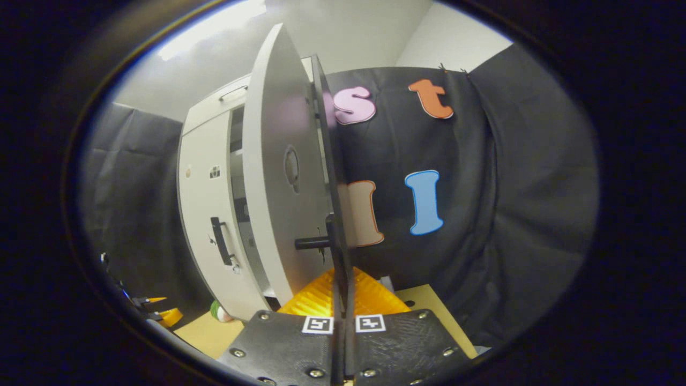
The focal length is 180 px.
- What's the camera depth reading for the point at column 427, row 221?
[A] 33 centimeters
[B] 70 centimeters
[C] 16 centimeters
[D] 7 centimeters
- B
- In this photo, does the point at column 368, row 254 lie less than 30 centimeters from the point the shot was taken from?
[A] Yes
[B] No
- B
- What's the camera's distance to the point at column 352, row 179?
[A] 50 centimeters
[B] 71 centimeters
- B
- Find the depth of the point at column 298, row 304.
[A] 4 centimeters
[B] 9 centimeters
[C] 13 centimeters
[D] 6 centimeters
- B
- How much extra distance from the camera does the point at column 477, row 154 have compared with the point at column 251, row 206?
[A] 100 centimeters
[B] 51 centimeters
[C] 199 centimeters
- B
